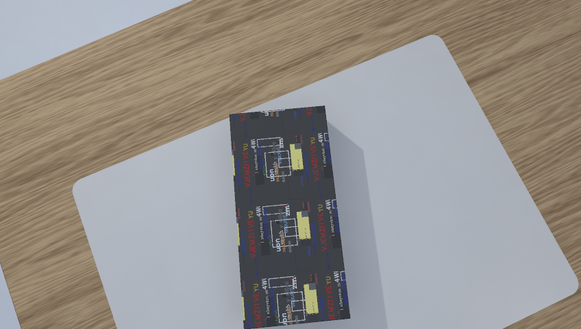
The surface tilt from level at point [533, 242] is 0°.
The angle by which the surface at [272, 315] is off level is 0°.
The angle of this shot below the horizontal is 78°.
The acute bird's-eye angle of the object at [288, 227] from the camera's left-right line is 84°.
